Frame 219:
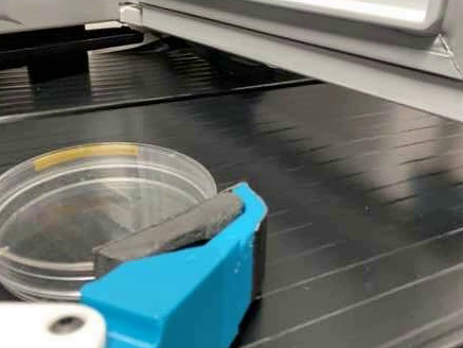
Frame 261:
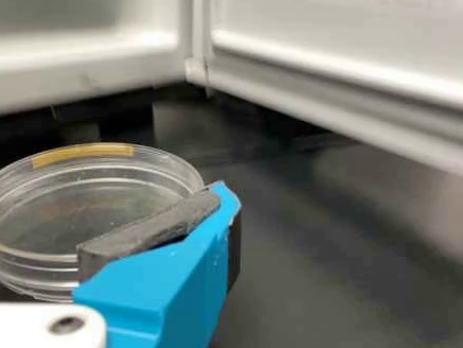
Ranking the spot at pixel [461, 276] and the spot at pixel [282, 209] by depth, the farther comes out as the spot at pixel [282, 209].
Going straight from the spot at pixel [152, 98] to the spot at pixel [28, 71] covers 120 mm.
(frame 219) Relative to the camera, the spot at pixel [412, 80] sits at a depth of 250 mm.
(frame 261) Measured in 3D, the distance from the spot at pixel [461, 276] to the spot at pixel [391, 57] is 130 mm.
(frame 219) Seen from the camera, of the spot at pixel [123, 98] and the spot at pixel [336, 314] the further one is the spot at pixel [123, 98].
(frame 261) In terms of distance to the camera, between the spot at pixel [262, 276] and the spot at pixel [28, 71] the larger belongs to the spot at pixel [28, 71].
